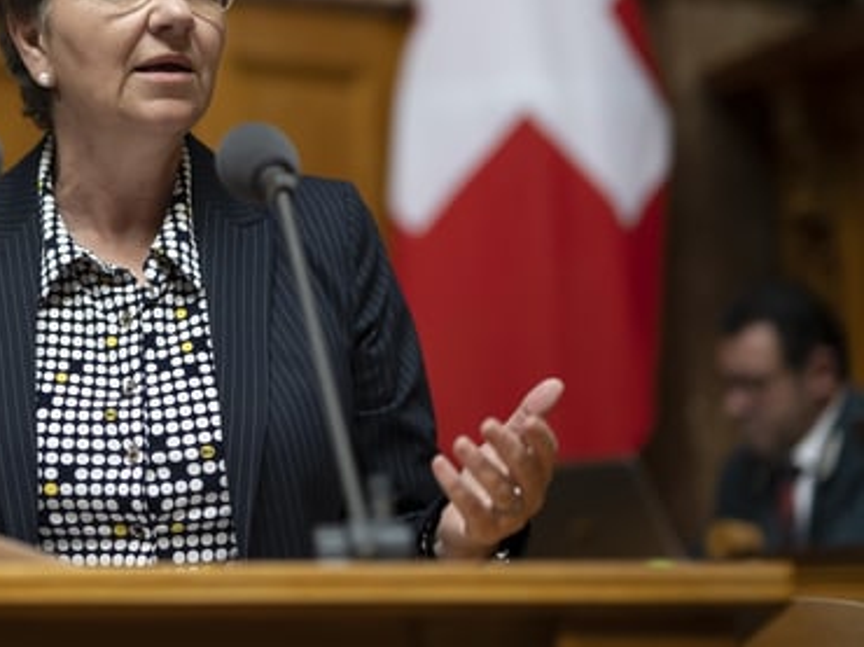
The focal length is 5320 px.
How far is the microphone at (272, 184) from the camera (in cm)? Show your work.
Edges: (237, 126), (370, 560)
Actual size across the line of sight: about 29.9 cm
Size in pixels = sqrt((370 - 237)^2 + (560 - 126)^2) = 454 px
Distance = focal length * actual size / size in pixels = 5320 * 29.9 / 454 = 350.4 cm
